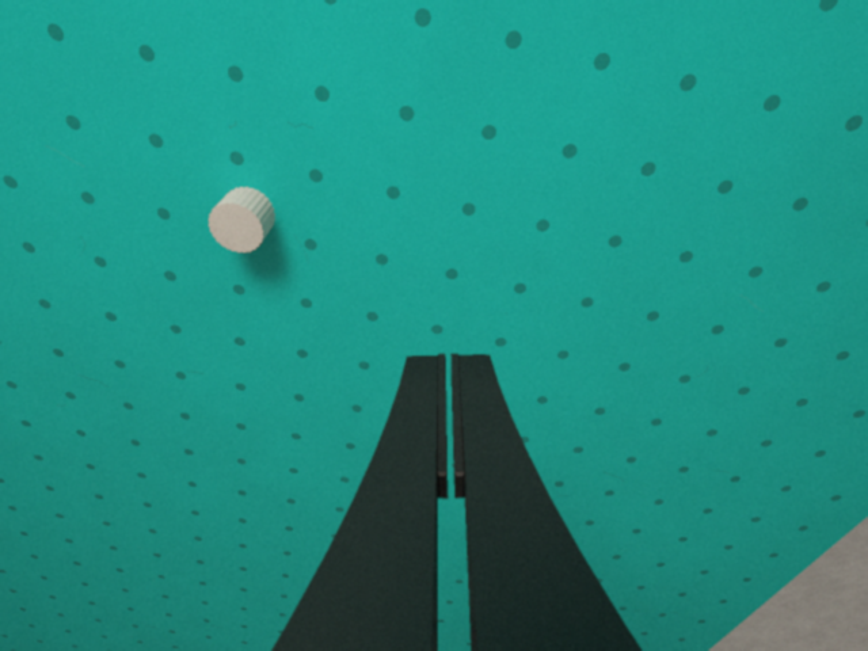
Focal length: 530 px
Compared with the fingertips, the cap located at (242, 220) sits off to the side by 2.9in to the left.
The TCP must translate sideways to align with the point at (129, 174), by 4.6in to the left.
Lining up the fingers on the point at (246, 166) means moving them 2.9in to the left and 0.7in up.
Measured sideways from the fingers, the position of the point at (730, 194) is 4.0in to the right.
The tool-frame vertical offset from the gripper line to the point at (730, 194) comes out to 0.4in up.
